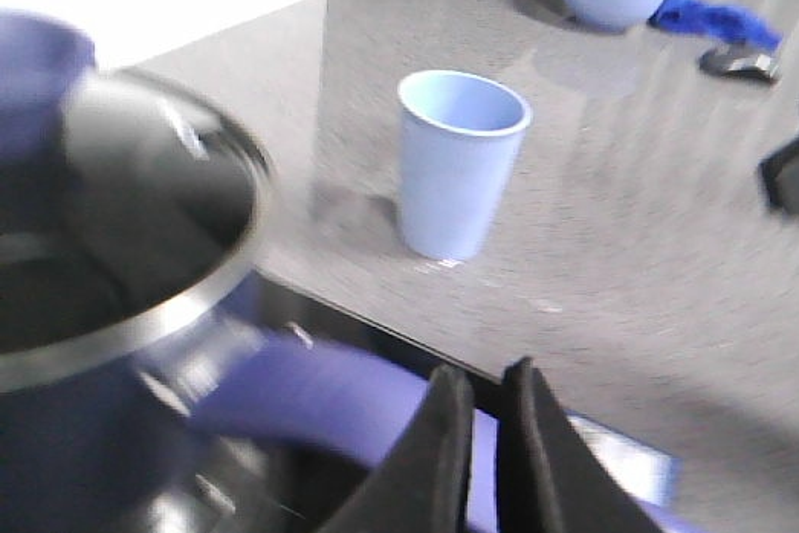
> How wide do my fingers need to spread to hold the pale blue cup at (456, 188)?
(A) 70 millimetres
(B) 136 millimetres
(A) 70 millimetres
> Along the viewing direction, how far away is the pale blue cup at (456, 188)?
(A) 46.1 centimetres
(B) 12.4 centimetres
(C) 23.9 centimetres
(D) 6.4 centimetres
(A) 46.1 centimetres
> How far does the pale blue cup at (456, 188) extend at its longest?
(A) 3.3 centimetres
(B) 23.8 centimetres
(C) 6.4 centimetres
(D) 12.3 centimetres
(D) 12.3 centimetres
